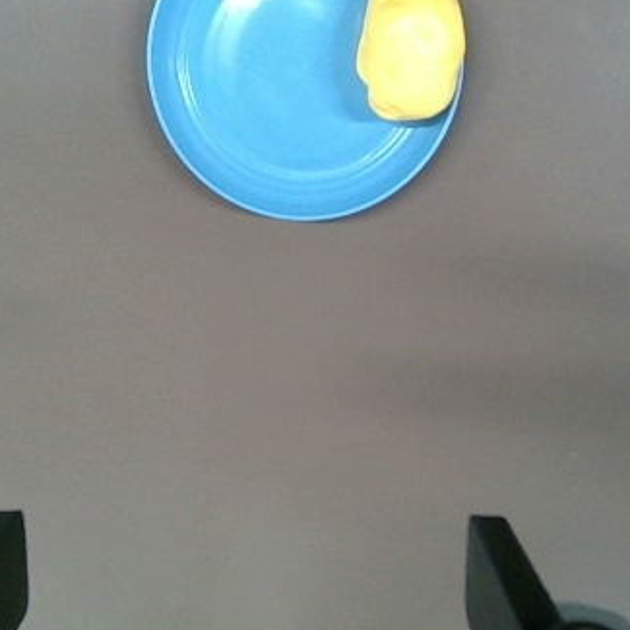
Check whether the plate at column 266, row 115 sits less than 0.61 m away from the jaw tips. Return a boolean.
True
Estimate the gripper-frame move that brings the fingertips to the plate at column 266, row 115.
0.010 m left, 0.115 m up, 0.351 m forward
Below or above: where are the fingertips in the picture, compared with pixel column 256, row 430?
Below
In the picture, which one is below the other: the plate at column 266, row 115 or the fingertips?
The fingertips
